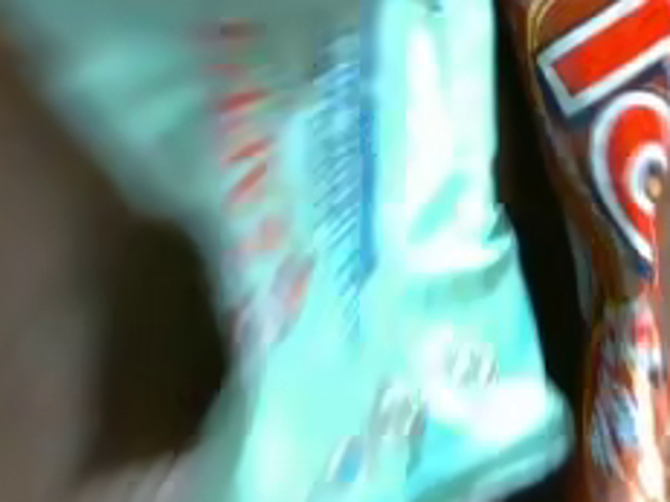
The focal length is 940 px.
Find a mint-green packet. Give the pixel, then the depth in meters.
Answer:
(349, 245), 0.146 meters

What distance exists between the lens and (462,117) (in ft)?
0.491

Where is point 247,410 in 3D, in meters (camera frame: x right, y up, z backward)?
(-0.013, -0.024, -0.146)

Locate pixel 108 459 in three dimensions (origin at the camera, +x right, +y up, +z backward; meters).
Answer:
(-0.041, -0.038, -0.177)

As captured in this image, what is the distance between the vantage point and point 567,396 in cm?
20.6

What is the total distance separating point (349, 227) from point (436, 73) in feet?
0.089

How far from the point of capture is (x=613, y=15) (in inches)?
6.20

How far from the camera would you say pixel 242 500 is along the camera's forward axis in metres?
0.149

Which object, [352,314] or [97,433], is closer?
[352,314]

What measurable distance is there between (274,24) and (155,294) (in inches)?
2.47

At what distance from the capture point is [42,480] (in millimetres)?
173

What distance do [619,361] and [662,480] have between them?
2.9 centimetres

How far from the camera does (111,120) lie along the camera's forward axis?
12.8cm

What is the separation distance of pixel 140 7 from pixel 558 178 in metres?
0.086

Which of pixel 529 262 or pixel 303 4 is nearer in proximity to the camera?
pixel 303 4

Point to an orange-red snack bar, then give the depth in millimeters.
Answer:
[625, 274], 172 millimeters

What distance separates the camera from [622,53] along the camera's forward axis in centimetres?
15.9

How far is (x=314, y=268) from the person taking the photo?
0.145 meters
